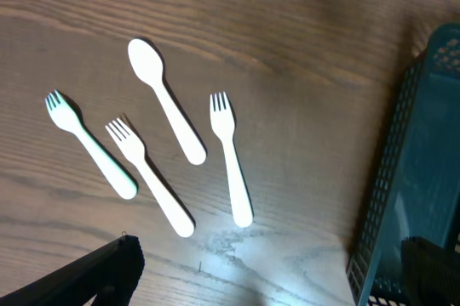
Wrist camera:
the white spoon located at [144, 58] horizontal side vs hand: left
the white spoon located at [144, 58] vert. offset from the gripper axis, wrist cam (centimeters; use signs: + is down): -3.1
the white plastic fork located at [127, 140] side relative to gripper (left/right): left
end effector to the white spoon located at [144, 58] axial (centimeters): 26.4
